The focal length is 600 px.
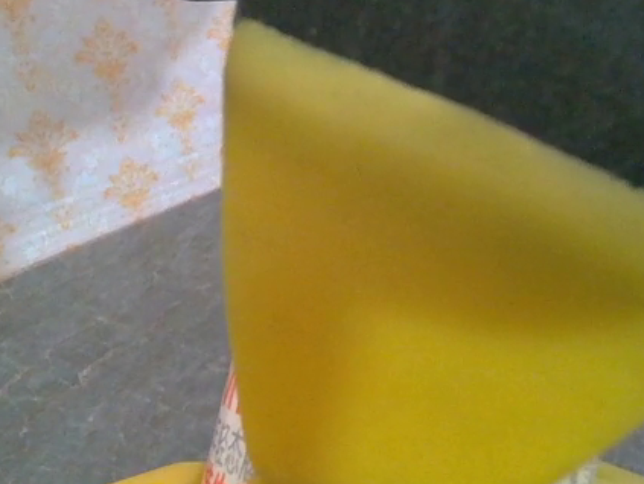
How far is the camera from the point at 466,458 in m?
0.04

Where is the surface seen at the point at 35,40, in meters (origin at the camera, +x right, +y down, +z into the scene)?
(-0.223, -0.157, 0.483)

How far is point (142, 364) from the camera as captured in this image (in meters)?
0.42

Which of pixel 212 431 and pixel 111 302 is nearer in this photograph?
pixel 212 431

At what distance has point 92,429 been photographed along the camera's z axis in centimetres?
36.9

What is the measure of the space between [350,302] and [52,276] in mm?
533

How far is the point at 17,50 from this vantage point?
18.69 inches

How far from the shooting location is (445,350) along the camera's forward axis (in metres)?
0.04

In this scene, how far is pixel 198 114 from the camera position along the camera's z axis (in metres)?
0.63

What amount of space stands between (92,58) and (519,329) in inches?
21.90

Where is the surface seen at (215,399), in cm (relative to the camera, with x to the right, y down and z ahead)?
(-6.9, 10.3, 39.1)

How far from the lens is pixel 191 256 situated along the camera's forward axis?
21.50 inches

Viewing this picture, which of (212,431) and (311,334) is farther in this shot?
(212,431)

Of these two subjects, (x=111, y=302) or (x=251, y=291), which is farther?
(x=111, y=302)

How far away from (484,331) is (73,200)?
0.57 m

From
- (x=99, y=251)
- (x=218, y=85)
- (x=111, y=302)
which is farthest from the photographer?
(x=218, y=85)

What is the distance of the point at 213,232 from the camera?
0.59m

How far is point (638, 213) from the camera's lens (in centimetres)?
2.9

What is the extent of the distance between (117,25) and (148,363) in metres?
0.30

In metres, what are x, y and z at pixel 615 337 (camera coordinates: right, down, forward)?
(0.015, 0.005, 0.030)

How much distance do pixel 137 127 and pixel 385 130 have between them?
0.58m

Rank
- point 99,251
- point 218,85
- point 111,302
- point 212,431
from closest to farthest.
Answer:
point 212,431 < point 111,302 < point 99,251 < point 218,85

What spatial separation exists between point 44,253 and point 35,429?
0.708ft
